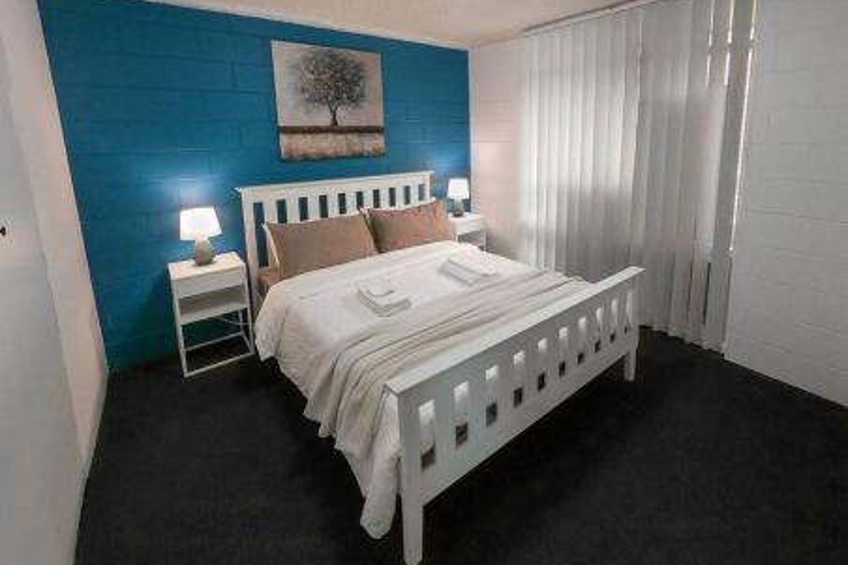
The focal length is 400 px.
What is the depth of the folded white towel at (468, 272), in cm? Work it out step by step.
Edges: (441, 264), (493, 279)
Real span ≈ 32.8 cm
Span in pixels = √((493 - 441)² + (279 - 264)²) = 54 px
Distance from the camera = focal length × real span / span in pixels = 400 × 32.8 / 54 = 243.0 cm
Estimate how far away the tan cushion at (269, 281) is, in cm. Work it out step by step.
Edges: (263, 266), (263, 298)
Real span ≈ 21.3 cm
Span in pixels = 298 - 266 = 32 px
Distance from the camera = focal length × real span / span in pixels = 400 × 21.3 / 32 = 266.2 cm
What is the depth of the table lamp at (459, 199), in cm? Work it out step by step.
Edges: (458, 177), (458, 217)
Real span ≈ 38.7 cm
Span in pixels = 217 - 177 = 40 px
Distance from the camera = focal length × real span / span in pixels = 400 × 38.7 / 40 = 387.0 cm
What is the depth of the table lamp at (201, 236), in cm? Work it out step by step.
Edges: (200, 206), (200, 266)
Real span ≈ 38.0 cm
Span in pixels = 266 - 206 = 60 px
Distance from the camera = focal length × real span / span in pixels = 400 × 38.0 / 60 = 253.3 cm
